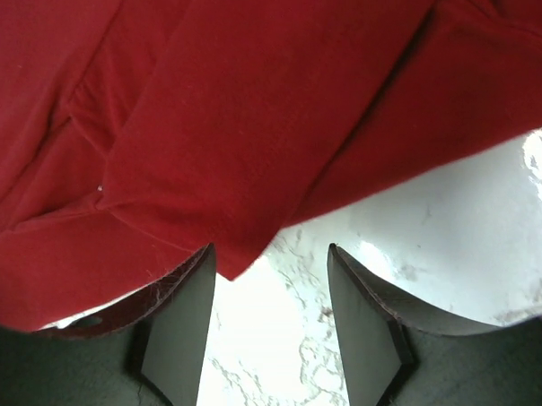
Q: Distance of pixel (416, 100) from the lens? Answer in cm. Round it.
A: ~13 cm
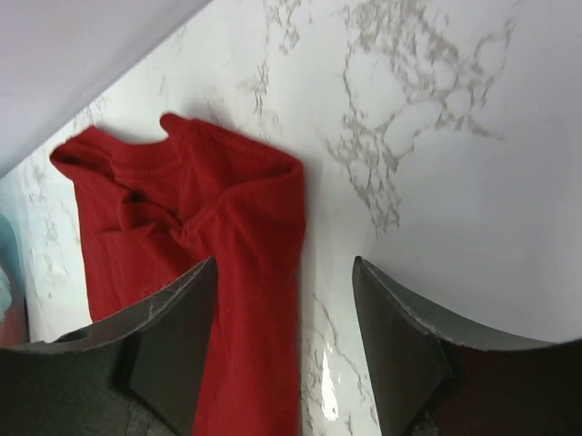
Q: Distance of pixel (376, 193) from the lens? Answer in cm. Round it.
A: ~14 cm
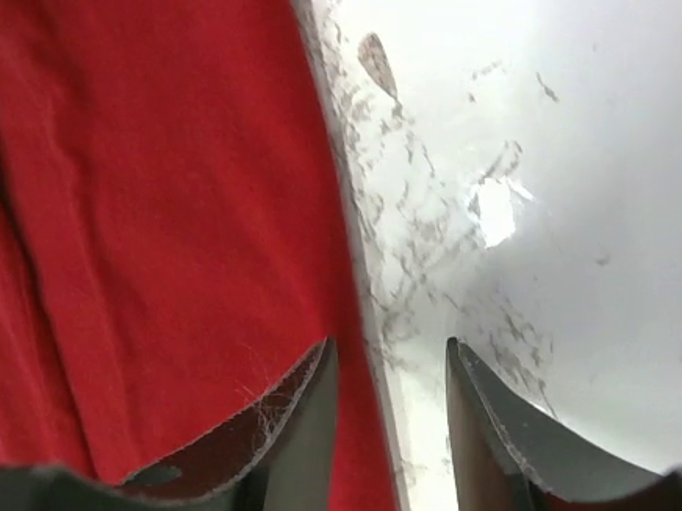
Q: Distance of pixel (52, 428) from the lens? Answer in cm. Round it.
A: ~25 cm
